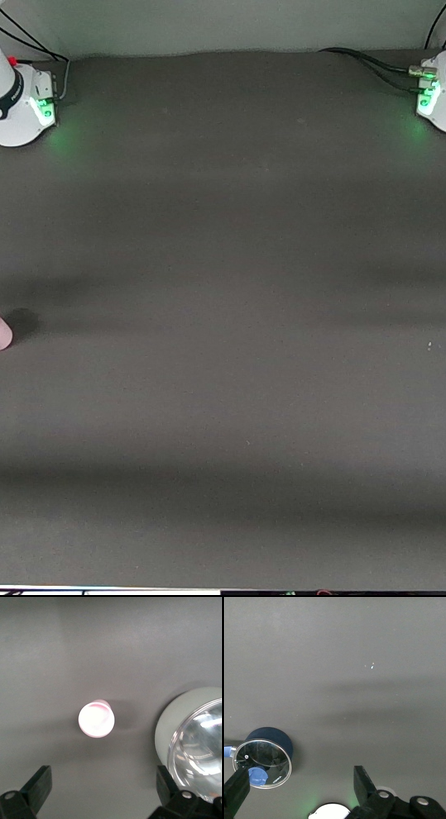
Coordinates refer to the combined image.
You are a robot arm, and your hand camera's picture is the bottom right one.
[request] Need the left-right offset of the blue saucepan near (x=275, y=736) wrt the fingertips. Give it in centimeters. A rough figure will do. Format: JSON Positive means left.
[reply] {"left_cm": 10}
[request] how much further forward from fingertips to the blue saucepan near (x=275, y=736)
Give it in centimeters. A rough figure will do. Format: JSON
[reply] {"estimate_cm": 37}
